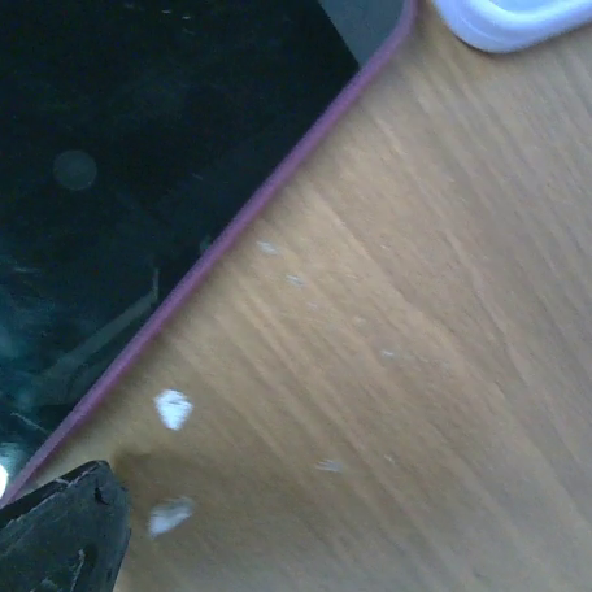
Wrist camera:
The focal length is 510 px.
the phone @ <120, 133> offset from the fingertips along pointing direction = 23 millimeters.
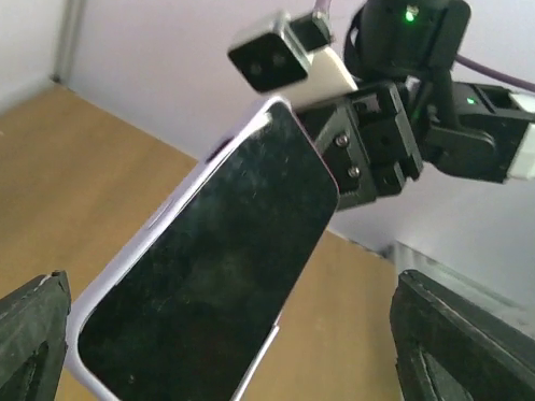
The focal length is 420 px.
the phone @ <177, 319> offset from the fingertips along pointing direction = 33 millimeters.
